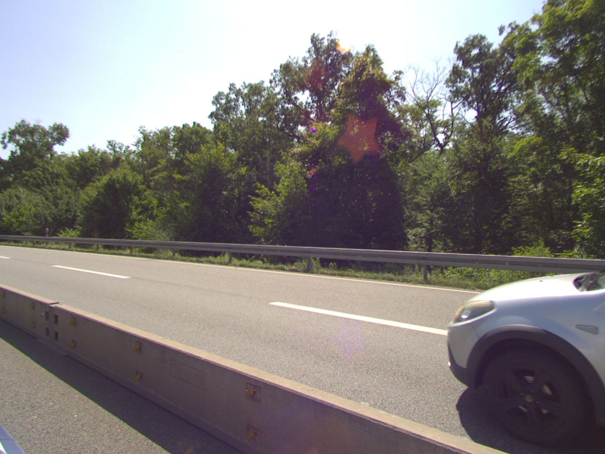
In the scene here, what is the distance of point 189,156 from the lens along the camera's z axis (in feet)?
94.3

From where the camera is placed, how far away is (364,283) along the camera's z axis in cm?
1027

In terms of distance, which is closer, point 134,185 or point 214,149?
point 214,149

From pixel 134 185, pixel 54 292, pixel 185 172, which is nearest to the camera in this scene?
pixel 54 292

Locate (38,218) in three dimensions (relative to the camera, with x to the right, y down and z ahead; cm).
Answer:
(-2901, -98, 4491)

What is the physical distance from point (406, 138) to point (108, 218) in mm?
23030

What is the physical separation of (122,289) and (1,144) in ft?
233

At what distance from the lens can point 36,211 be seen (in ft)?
147

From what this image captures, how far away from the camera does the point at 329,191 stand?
1843 cm

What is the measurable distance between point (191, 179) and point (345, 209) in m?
10.2

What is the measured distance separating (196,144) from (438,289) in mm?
21587

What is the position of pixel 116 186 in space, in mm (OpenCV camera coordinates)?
(-13941, -2927, 30534)

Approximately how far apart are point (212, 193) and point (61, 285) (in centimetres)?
1515

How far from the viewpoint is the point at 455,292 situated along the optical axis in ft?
29.0

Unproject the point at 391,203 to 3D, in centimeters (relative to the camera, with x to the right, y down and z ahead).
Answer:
(433, -109, 1949)

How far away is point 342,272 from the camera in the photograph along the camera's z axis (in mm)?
14392

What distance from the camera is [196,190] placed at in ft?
90.9

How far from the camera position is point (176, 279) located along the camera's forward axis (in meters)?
11.7

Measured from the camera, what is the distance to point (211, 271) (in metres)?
13.7

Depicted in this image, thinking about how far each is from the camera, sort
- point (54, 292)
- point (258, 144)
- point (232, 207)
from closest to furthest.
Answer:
1. point (54, 292)
2. point (232, 207)
3. point (258, 144)

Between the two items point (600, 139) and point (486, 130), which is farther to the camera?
point (486, 130)

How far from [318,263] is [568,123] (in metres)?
14.1

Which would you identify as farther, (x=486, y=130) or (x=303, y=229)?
(x=486, y=130)
